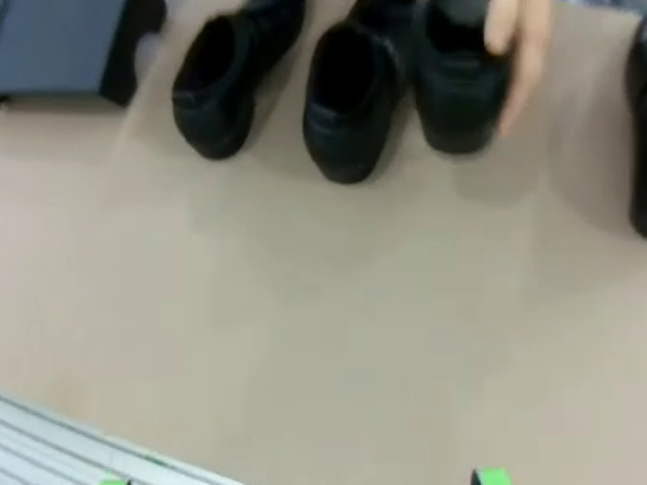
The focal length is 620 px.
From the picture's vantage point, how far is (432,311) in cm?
53.9

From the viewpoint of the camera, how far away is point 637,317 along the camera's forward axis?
49.6 centimetres

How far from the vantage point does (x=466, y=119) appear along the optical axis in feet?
1.567

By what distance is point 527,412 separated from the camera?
48.6 cm

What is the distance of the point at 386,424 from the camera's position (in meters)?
0.506

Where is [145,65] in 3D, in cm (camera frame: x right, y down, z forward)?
(-22.1, -22.8, 74.1)

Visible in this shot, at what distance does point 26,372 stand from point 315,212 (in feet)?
1.149

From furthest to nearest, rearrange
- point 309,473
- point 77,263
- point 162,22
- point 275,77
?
point 162,22 → point 275,77 → point 77,263 → point 309,473

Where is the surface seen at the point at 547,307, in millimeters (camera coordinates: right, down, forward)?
(197, 54, 519)

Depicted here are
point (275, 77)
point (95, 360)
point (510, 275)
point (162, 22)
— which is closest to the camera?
point (510, 275)

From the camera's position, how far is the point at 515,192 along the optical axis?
569 mm

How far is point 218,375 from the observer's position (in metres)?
0.555

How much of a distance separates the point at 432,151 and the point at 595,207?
168mm

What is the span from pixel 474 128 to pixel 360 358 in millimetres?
219

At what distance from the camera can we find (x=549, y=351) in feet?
1.649

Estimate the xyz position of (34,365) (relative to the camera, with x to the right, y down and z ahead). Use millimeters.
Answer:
(-307, 126, 601)

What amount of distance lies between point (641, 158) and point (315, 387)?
35.3 centimetres

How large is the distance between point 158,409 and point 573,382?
0.376 metres

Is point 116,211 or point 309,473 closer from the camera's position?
point 309,473

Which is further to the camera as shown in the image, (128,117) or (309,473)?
(128,117)

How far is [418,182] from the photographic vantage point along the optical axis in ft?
1.949

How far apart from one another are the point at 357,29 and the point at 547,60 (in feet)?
0.711

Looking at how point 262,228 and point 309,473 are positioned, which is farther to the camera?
point 262,228
